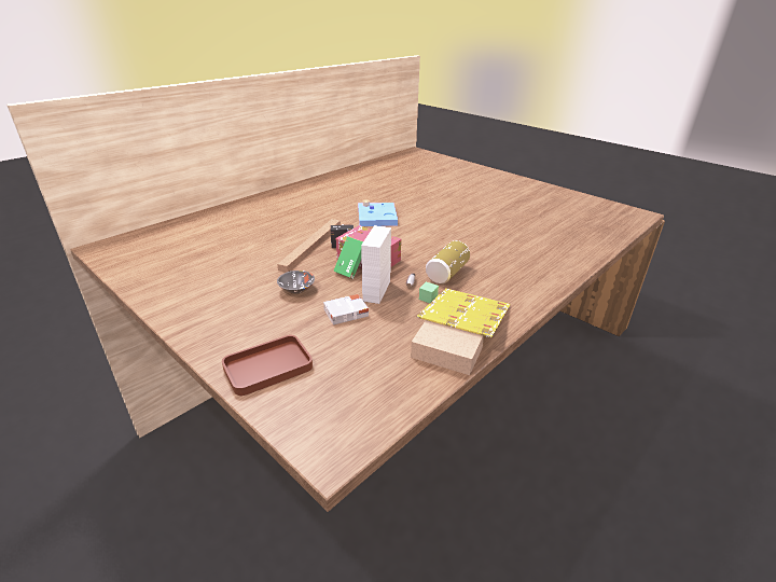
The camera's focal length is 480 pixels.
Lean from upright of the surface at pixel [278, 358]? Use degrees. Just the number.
90
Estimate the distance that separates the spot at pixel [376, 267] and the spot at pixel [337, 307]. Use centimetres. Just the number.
11.9
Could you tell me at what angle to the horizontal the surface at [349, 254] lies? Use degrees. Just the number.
51
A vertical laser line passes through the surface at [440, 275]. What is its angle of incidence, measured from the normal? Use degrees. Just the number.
90
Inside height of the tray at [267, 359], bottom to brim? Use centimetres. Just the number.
1.4
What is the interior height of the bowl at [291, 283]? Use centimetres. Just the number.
2.3
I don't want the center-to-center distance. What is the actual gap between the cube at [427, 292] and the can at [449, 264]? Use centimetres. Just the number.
5.0
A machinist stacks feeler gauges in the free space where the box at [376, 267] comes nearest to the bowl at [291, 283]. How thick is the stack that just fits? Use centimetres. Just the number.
11.9
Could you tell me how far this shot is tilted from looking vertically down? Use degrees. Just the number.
57
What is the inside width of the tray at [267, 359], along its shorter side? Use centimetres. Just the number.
9.2
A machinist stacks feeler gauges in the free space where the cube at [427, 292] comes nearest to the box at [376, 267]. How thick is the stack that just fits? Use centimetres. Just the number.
8.2
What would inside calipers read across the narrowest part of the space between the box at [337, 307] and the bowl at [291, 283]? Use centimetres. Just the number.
6.6
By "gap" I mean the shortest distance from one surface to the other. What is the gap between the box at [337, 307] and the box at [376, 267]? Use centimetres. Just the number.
1.0
